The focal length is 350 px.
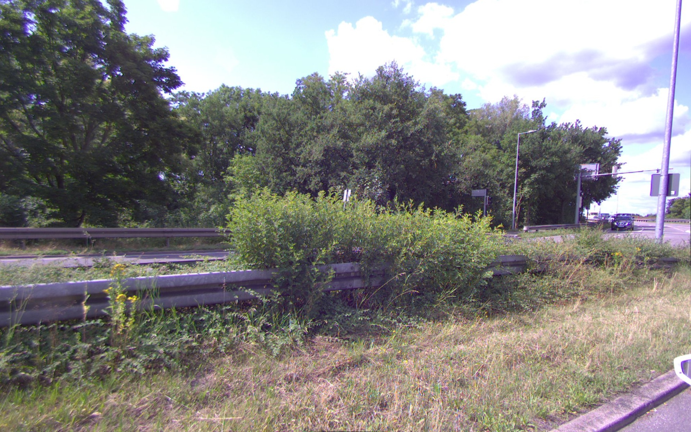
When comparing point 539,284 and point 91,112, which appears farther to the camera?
point 91,112

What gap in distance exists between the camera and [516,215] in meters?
40.4

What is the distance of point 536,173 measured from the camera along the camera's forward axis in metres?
32.9

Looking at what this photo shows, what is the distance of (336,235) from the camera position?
3.97m

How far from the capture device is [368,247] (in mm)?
4275

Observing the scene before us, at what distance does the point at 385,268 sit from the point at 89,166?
44.9 ft

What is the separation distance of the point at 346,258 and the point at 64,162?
14.1m

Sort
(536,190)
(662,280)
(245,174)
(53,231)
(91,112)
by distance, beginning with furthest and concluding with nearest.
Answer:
(536,190)
(245,174)
(91,112)
(53,231)
(662,280)

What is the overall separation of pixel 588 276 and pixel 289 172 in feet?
75.9

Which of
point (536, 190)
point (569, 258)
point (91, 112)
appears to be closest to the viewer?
point (569, 258)

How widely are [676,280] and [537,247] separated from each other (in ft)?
13.5

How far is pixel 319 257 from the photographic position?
382 centimetres

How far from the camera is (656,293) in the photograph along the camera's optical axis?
6318mm

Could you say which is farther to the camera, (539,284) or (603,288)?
(603,288)

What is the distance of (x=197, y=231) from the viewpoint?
1356cm

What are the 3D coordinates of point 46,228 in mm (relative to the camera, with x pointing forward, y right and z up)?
(11126, -9477, -296)

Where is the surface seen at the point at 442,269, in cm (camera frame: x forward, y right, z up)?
(465, 124, -64)

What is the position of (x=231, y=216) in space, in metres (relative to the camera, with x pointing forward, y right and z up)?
(3.44, -1.13, 0.02)

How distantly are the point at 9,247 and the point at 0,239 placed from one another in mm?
782

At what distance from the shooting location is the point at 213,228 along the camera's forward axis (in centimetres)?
360

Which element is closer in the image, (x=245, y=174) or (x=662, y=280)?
(x=662, y=280)

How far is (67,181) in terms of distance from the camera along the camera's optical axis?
43.8 ft

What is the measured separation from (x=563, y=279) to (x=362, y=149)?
15.9 meters
